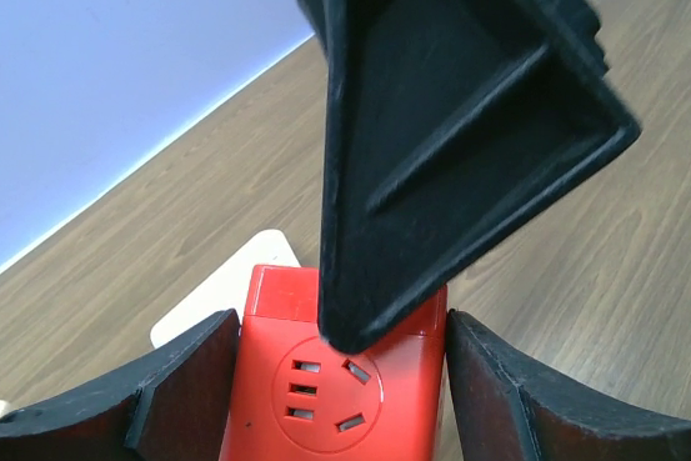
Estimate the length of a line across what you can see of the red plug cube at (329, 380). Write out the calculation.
Physical size ≈ 5.6 cm
Edge pixels: (236, 367), (439, 397)
Size in pixels = sqrt((439 - 236)^2 + (397 - 367)^2) = 205 px
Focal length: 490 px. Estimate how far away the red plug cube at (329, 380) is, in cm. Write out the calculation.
Distance = focal length * physical size / size in pixels = 490 * 5.6 / 205 = 13.4 cm
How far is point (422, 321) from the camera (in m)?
0.131
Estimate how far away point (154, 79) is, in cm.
66.5
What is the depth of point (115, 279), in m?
0.493
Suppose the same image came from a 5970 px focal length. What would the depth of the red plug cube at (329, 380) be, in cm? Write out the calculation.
Distance = focal length * physical size / size in pixels = 5970 * 5.6 / 205 = 163.1 cm
